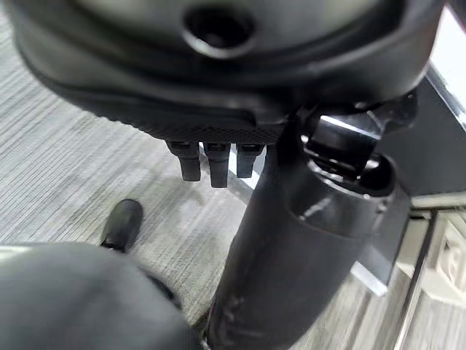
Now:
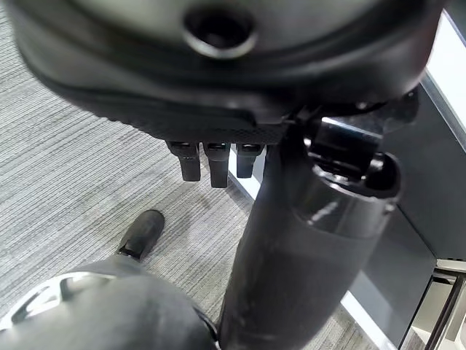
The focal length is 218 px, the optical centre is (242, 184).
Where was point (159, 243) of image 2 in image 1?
[142, 231]
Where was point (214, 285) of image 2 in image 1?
[208, 261]
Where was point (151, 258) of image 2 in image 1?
[138, 247]
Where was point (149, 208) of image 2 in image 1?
[124, 198]
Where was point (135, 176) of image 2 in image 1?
[102, 167]
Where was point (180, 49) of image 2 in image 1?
on the gripper
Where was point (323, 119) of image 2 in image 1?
on the gripper
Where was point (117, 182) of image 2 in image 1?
[83, 176]
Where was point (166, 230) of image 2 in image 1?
[147, 217]
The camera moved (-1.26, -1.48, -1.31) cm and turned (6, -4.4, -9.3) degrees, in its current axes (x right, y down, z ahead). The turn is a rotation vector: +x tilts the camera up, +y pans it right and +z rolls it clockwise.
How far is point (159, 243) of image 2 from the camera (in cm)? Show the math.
Same point in image 1: (142, 231)
Lens distortion: small
Without the rotation = (142, 231) rotated by (-6, 4.4, 9.3) degrees = (151, 238)
Disparity in x = 151 - 159 = -8 px, too small to triangulate
Estimated depth ≈ 57.7 cm
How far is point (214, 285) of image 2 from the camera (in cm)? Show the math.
Same point in image 1: (208, 261)
Lens distortion: small
Without the rotation = (208, 261) rotated by (-6, 4.4, 9.3) degrees = (210, 281)
Disparity in x = 210 - 214 = -4 px, too small to triangulate
Estimated depth ≈ 61.3 cm
